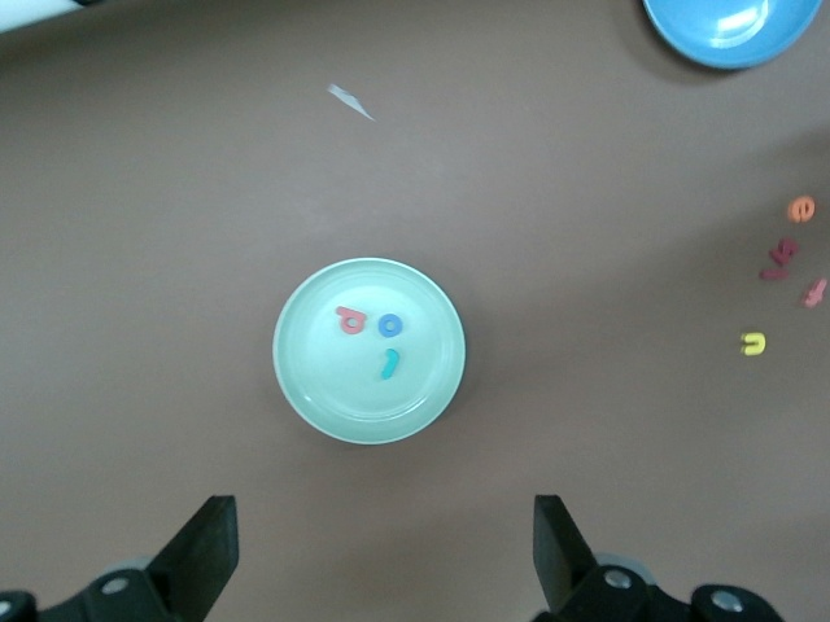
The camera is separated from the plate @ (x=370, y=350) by 54.0 centimetres.
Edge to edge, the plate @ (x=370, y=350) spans 19.8 centimetres.
